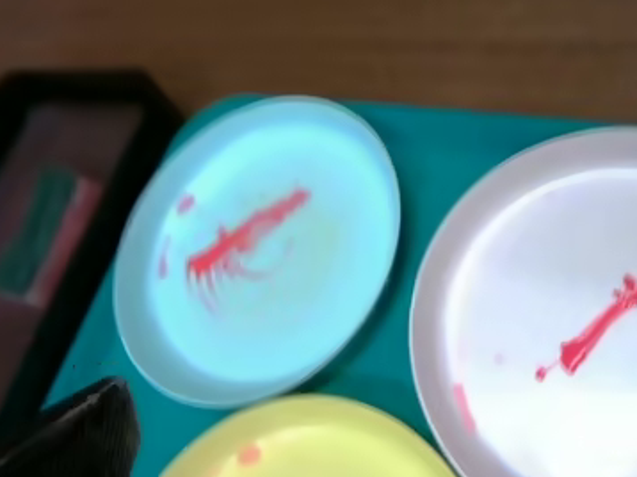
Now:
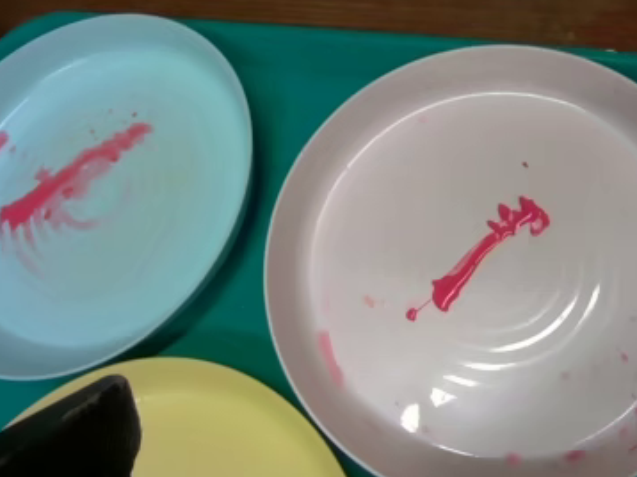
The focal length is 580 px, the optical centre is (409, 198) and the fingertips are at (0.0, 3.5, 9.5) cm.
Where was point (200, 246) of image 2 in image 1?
[352, 300]
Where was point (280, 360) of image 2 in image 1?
[422, 406]
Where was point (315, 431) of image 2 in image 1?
[453, 475]
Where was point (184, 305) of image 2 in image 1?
[338, 350]
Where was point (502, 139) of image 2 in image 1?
[627, 215]
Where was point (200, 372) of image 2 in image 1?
[350, 411]
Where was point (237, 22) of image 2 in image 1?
[387, 103]
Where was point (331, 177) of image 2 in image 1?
[467, 243]
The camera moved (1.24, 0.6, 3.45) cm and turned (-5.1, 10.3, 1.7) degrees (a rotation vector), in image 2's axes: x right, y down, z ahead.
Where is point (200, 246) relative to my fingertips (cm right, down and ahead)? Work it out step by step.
Same point in image 1: (352, 300)
Lens distortion: small
Corrected for the turn = (352, 300) rotated by (5.1, -10.3, -1.7) degrees = (247, 253)
Disparity in x = 247 - 200 = 47 px
Pixels from centre = 247 - 409 = -162 px
Depth = (focal length * move right - pixels from centre * move ahead) / disparity = (580 * 1.24 - (-162) * 3.45) / 47 = (719.2 - (-558.9)) / 47 = 1278.1 / 47 = 27.2 cm
Right of the camera = (x - centre x) * depth / focal length = (200 - 409) * 27.2 / 580 = -9.8 cm
Down from the camera = (y - centre y) * depth / focal length = (246 - 198) * 27.2 / 580 = 2.3 cm
From the fingertips = (right, down, depth) - fingertips = (-9.8, 2.3, 27.2) - (0.0, 3.5, 9.5) = (-9.8, -1.2, 17.7) cm
Between the fingers? no
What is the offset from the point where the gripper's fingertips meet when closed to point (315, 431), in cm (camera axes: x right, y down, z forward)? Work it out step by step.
Same point in image 1: (453, 475)
Lens distortion: small
Corrected for the turn = (453, 475) rotated by (5.1, -10.3, -1.7) degrees = (356, 414)
Disparity in x = 356 - 315 = 41 px
Pixels from centre = 356 - 409 = -53 px
Depth = (focal length * move right - pixels from centre * move ahead) / disparity = (580 * 1.24 - (-53) * 3.45) / 41 = (719.2 - (-182.85)) / 41 = 902.05 / 41 = 22.0 cm
Right of the camera = (x - centre x) * depth / focal length = (315 - 409) * 22.0 / 580 = -3.6 cm
Down from the camera = (y - centre y) * depth / focal length = (431 - 198) * 22.0 / 580 = 8.8 cm
From the fingertips = (right, down, depth) - fingertips = (-3.6, 8.8, 22.0) - (0.0, 3.5, 9.5) = (-3.6, 5.3, 12.5) cm
Between the fingers? no
